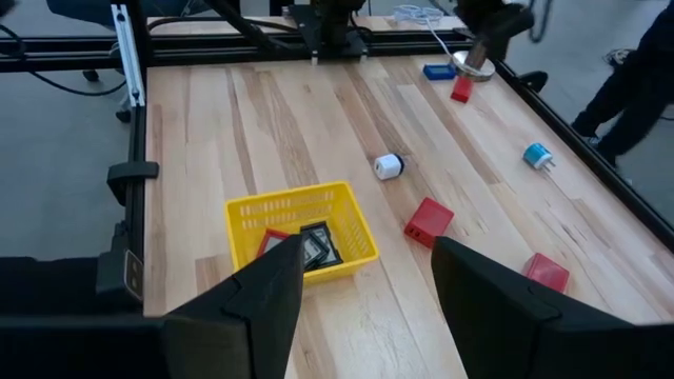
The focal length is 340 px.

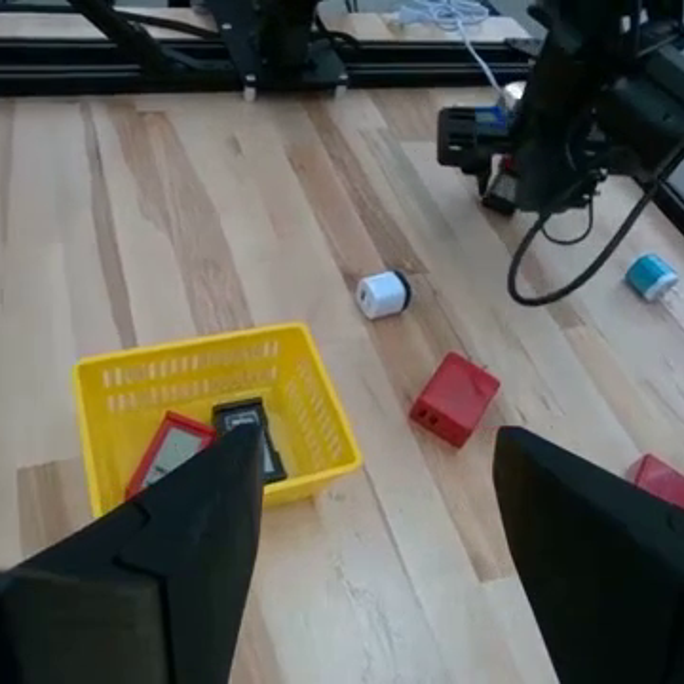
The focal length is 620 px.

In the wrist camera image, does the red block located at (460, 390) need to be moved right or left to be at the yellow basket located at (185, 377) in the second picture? Left
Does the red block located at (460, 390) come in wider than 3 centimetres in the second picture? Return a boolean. True
